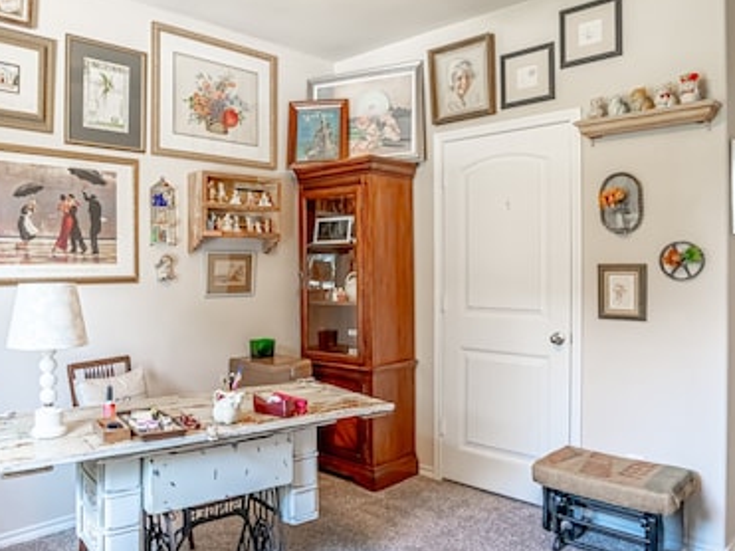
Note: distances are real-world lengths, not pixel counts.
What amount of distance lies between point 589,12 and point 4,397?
350 cm

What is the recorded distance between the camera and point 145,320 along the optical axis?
332 centimetres

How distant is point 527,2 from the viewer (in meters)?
3.60

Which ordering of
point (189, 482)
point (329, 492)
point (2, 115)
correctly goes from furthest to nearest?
1. point (329, 492)
2. point (2, 115)
3. point (189, 482)

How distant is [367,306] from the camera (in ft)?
12.6

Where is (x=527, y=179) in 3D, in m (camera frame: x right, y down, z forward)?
(0.88, -0.54, 3.65)

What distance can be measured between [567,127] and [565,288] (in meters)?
0.86

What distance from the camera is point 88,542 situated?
83.6 inches

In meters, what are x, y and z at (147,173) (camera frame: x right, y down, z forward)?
(-1.23, -0.57, 3.34)

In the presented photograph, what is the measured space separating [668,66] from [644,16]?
0.93 ft

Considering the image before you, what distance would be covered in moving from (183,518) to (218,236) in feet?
5.14

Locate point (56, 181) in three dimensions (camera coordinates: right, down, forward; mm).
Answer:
(-1559, -472, 2948)

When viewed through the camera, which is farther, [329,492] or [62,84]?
[329,492]

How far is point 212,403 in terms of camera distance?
8.19ft

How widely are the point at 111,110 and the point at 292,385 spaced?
5.71 ft

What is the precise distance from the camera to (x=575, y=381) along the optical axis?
3486mm

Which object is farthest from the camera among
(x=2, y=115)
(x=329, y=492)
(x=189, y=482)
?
(x=329, y=492)

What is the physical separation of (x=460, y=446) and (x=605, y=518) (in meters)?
0.96

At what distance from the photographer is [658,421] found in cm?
323

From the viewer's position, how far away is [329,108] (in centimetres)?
412

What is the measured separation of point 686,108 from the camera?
2.97 m

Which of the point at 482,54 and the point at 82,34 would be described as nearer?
the point at 82,34

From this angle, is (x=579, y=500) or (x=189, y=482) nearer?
(x=189, y=482)
